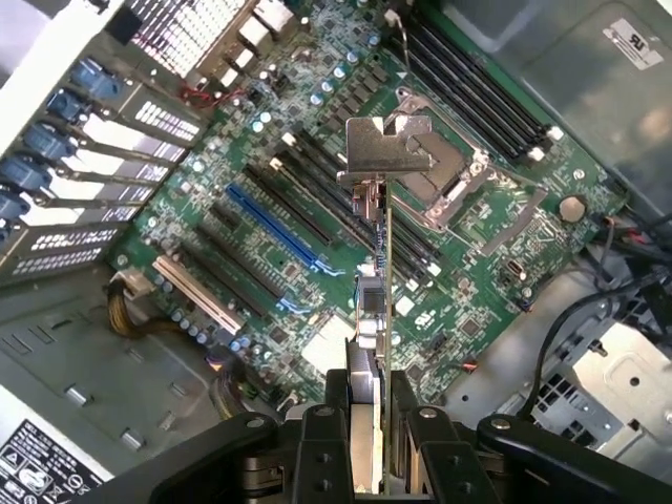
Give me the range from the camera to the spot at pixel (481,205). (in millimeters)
324

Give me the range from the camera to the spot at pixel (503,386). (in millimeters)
354

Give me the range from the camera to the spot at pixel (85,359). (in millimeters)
250

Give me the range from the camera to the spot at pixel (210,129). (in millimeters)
325

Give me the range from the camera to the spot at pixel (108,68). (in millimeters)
208

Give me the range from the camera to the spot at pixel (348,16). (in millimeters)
312

